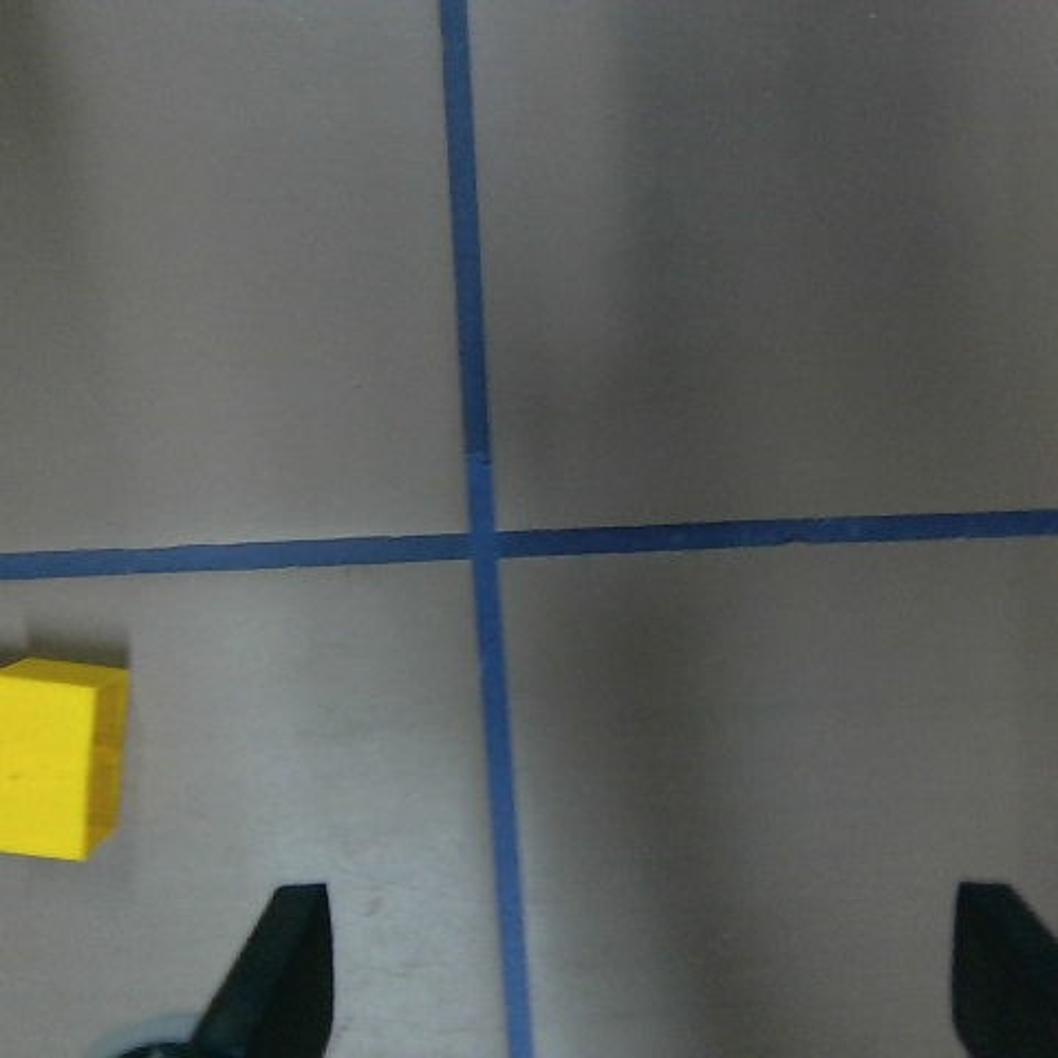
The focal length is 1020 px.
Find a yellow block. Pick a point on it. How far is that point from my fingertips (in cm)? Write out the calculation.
Where the fingertips would meet: pixel (649, 899), depth ≈ 16.0 cm
Yellow block: pixel (36, 757), depth ≈ 35.1 cm
Ahead = object depth − fingertip depth = 35.1 − 16.0 = 19.1 cm
Right of the fingertips ≈ -19.6 cm
Down from the fingertips ≈ 2.0 cm
Total distance = √(ahead² + right² + down²) = √(19.1² + (-19.6)² + 2.0²) = 27.4 cm
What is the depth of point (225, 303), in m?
0.36
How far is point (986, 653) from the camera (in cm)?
38.6
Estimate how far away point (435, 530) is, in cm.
37.5
